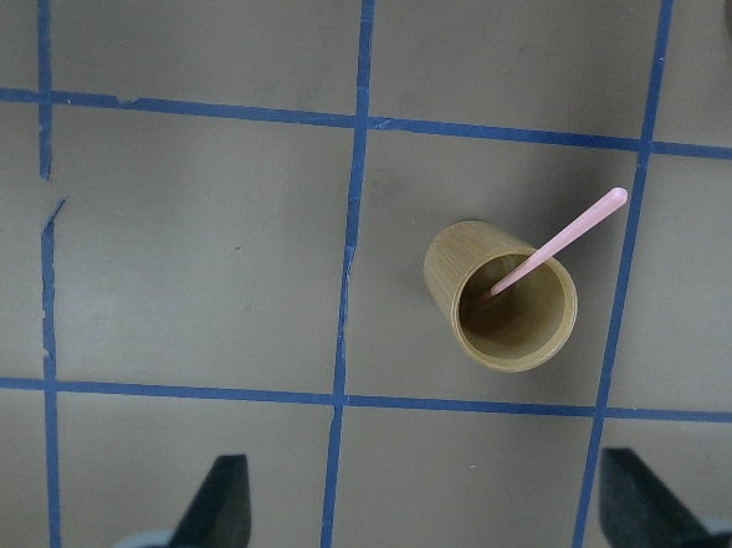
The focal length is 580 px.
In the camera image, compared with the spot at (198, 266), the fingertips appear lower.
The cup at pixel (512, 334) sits 275 millimetres from the gripper's fingertips.
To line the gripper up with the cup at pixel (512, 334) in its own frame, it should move 85 millimetres to the right and 29 millimetres down.
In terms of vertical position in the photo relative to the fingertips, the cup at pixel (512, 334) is further up.
